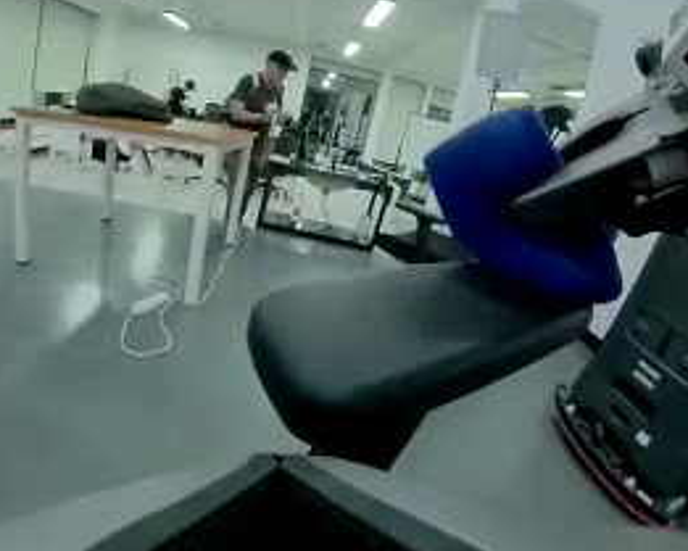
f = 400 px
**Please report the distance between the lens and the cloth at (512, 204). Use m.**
around 0.24 meters

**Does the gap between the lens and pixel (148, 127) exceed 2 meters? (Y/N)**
N

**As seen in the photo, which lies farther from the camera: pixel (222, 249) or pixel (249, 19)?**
pixel (249, 19)

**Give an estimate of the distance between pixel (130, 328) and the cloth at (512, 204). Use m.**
around 1.52 meters

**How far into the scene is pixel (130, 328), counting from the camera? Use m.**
around 1.41 meters

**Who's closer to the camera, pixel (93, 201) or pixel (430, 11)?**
pixel (93, 201)

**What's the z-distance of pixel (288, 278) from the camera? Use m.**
around 2.31 meters

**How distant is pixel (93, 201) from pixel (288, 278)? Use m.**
around 1.82 meters

